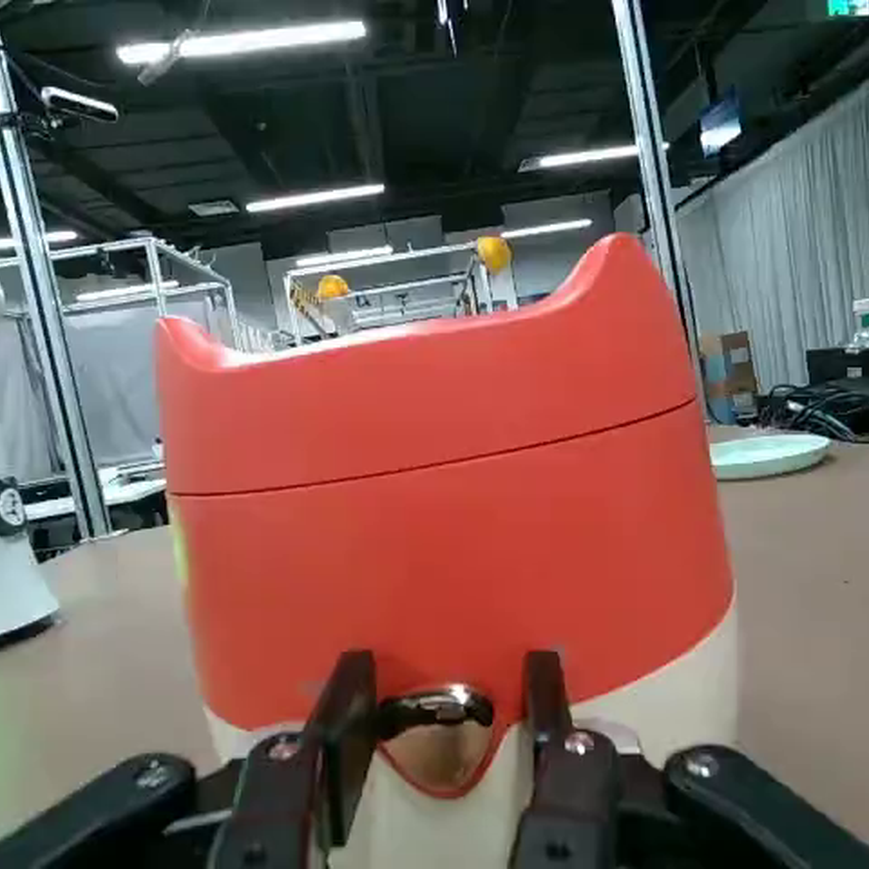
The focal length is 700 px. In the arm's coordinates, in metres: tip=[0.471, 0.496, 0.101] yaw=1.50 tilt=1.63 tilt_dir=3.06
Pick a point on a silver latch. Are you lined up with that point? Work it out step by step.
Silver latch: at (431, 712)
Where the gripper would land if lowered vertically: (456, 683)
Error right in the image ≈ -0.007 m
Error up in the image ≈ -0.003 m
Image right, in the arm's axes = (cos(yaw), sin(yaw)) = (cos(1.50), sin(1.50)) = (0.071, 0.997)
Image up, in the arm's axes = (-sin(yaw), cos(yaw)) = (-0.997, 0.071)
Move = error right × image right + error up × image up = -0.007 × (0.071, 0.997) + (-0.003) × (-0.997, 0.071) = (0.002, -0.007) m
Target = tip + move = (0.471, 0.496) + (0.002, -0.007) = (0.473, 0.489) m
Length of the move = √(0.002² + (-0.007)²) = 0.007 m
Lined up (within 0.02 m)? 0.007 < 0.02, so yes
